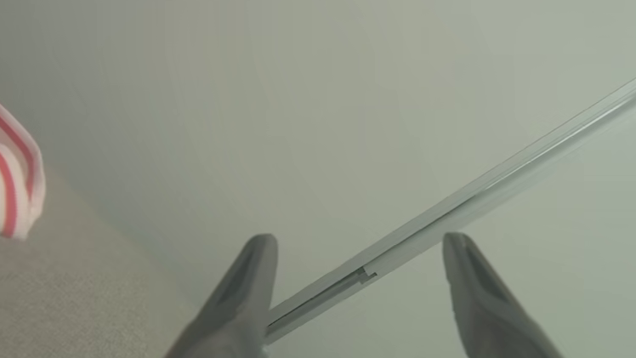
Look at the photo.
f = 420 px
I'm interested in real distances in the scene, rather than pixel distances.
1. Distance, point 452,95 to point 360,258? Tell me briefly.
That's roughly 0.327 m.
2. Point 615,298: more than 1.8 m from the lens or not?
no
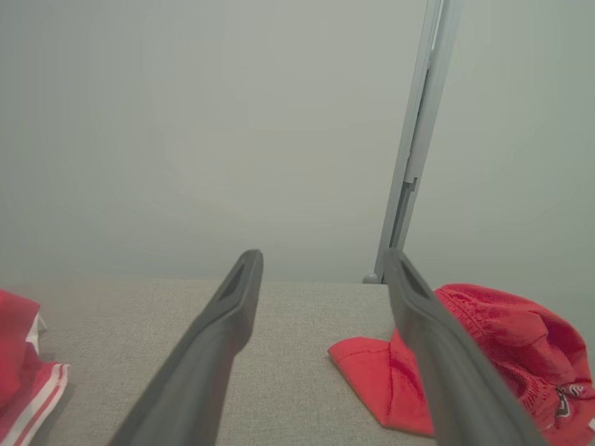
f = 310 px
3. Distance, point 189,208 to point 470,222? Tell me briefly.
That's roughly 0.684 m.
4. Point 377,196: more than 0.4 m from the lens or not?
yes
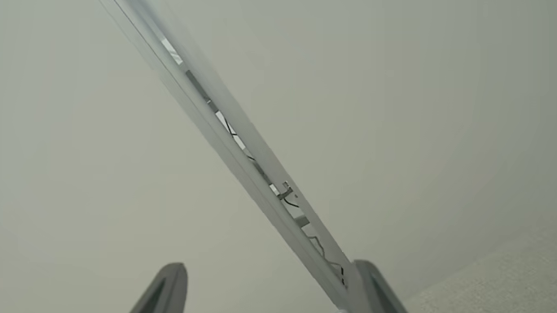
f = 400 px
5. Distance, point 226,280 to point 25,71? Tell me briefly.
That's roughly 0.487 m.
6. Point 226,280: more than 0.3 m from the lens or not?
yes
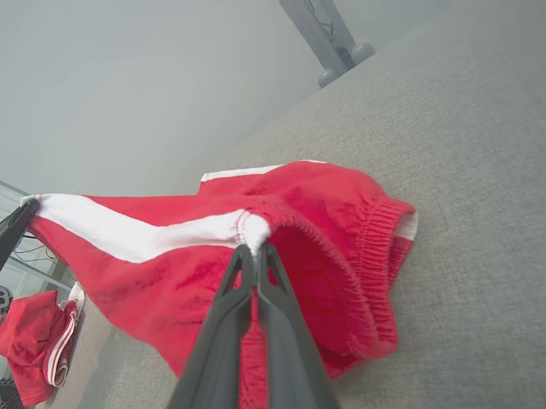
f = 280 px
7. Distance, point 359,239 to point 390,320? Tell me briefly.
That's roughly 0.040 m.
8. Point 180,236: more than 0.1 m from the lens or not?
yes
